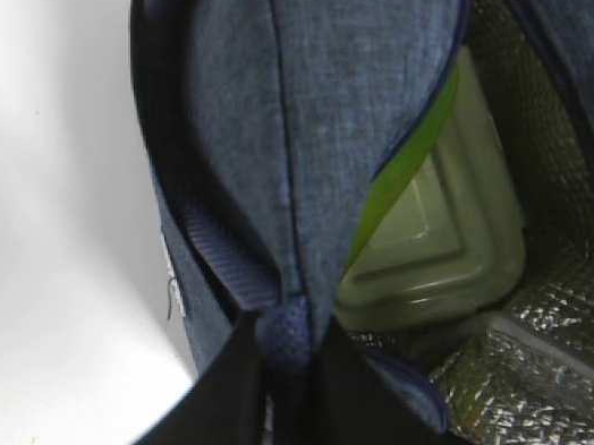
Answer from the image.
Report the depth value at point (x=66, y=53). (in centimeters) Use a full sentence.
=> In camera coordinates, point (x=66, y=53) has a depth of 29.8 cm.
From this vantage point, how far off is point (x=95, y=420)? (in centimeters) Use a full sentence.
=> Point (x=95, y=420) lies at roughly 27.9 cm from the camera.
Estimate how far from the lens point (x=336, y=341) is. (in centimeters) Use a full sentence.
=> Point (x=336, y=341) sits 10.3 cm from the camera.
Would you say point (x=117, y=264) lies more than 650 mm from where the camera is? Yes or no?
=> no
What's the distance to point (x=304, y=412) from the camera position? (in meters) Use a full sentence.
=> The depth of point (x=304, y=412) is 0.101 m.
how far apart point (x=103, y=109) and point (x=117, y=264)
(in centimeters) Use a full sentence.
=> As the crow flies, point (x=103, y=109) to point (x=117, y=264) is 8.5 cm.
